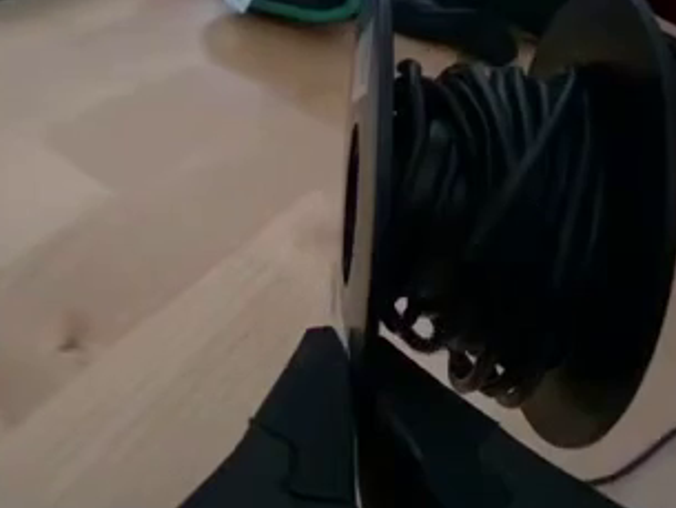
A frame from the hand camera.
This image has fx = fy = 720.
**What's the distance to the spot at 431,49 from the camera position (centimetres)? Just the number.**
42.0

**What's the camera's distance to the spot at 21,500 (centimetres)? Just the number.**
16.1

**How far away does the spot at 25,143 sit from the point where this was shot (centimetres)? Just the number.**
24.9

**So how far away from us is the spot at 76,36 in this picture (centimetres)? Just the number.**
30.9

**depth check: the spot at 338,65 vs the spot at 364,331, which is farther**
spot at 338,65

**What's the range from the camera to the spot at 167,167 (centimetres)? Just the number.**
26.5

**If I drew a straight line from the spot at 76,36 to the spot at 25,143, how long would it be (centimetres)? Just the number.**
8.2

